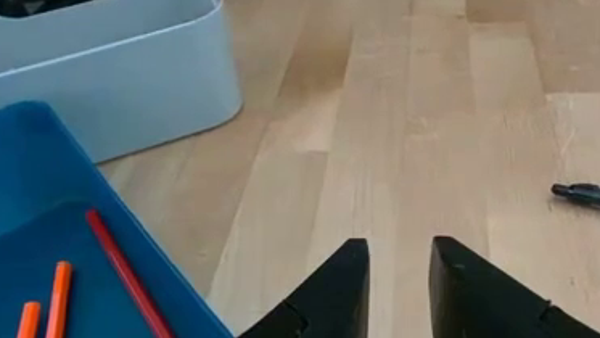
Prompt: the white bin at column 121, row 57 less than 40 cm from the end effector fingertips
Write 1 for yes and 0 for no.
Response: 1

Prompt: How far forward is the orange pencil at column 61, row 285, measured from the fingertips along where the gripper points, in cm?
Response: 13.0 cm in the pointing direction.

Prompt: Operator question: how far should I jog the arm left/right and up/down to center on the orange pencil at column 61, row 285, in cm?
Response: 15.9 cm left and 8.8 cm down in the gripper frame.

